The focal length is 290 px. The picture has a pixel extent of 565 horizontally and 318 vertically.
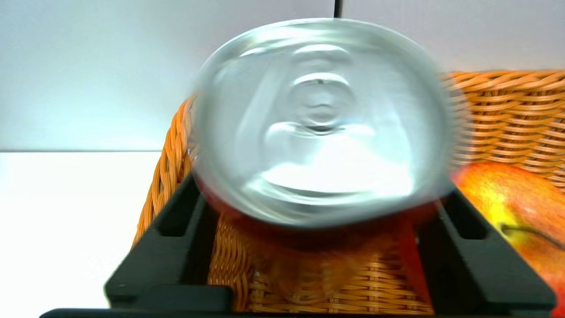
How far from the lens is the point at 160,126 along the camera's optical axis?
0.227 m

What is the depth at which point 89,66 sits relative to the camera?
17.5cm

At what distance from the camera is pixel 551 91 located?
15.4cm

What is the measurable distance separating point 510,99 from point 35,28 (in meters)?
0.263

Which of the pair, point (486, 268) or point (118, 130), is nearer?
point (486, 268)

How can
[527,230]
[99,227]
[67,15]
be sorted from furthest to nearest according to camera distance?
[99,227] > [67,15] > [527,230]

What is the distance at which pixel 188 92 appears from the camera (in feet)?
0.623

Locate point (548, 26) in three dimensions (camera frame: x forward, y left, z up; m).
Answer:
(0.138, -0.128, 0.065)

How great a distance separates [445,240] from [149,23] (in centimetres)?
16.1

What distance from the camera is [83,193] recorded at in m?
0.252

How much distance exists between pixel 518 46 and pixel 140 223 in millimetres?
208

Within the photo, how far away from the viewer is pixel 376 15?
0.443ft

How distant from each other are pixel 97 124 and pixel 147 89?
7.4 centimetres

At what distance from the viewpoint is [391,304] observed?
0.177m

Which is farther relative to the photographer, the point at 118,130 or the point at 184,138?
the point at 118,130

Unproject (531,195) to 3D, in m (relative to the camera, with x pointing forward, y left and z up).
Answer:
(0.126, -0.109, -0.015)

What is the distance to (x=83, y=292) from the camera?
0.208 metres
